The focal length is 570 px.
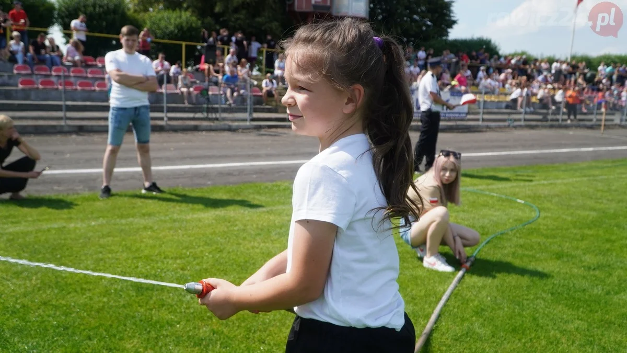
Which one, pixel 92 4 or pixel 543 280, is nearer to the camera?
pixel 543 280

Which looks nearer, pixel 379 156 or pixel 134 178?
pixel 379 156

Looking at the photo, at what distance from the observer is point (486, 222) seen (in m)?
7.14

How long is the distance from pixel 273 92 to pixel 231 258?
61.5 feet

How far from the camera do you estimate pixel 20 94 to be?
19.0 meters

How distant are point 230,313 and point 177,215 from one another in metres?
5.12

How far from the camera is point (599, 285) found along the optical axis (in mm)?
5094

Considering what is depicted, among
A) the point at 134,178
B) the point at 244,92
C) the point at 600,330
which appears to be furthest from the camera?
the point at 244,92

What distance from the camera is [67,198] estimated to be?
7480 mm

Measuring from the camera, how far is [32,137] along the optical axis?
48.4 feet

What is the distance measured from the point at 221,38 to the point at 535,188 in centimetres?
2223

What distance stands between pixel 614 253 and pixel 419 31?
124 feet

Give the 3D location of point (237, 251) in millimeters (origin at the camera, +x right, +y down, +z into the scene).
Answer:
(-717, 704, 5395)

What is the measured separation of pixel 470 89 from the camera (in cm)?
2805

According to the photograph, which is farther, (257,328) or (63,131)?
(63,131)

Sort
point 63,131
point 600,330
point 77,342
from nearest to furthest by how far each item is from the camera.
point 77,342
point 600,330
point 63,131

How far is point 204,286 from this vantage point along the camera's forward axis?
6.10ft

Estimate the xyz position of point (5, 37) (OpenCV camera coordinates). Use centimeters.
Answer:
(-1189, -536, 2208)

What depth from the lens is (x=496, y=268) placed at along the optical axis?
543cm

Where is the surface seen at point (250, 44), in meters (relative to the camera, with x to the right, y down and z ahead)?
(-3.47, -7.19, 31.23)

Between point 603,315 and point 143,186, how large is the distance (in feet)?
19.8

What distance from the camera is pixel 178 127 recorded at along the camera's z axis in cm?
1783

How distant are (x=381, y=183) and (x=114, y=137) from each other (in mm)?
6525
